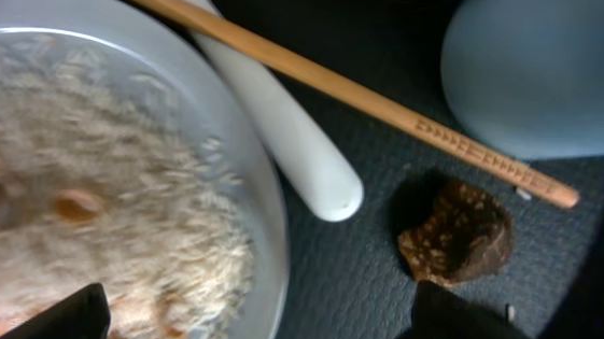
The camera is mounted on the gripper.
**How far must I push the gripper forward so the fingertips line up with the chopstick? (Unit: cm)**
5.7 centimeters.

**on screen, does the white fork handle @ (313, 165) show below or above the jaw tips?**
In the camera image, the white fork handle @ (313, 165) is above the jaw tips.

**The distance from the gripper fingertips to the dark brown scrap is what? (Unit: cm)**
My estimate: 7.4 centimeters.

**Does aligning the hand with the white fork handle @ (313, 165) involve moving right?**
Yes.

